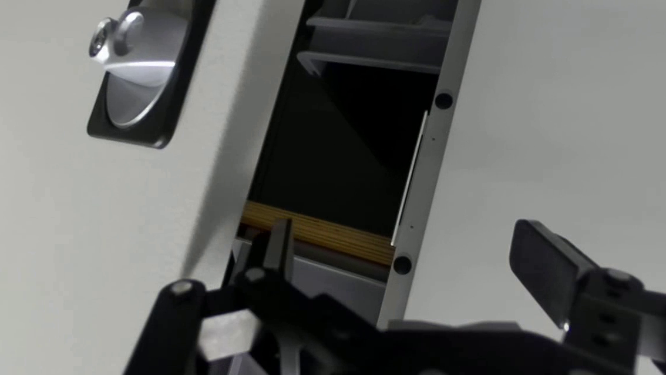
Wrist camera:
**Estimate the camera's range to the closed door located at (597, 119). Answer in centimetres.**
About 30.6 cm

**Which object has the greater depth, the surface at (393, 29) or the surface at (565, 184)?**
The surface at (393, 29)

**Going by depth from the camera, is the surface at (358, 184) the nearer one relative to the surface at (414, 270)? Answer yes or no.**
No

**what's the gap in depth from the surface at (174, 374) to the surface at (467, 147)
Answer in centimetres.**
About 25.1 cm

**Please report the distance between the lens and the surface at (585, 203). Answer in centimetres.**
About 29.8 cm

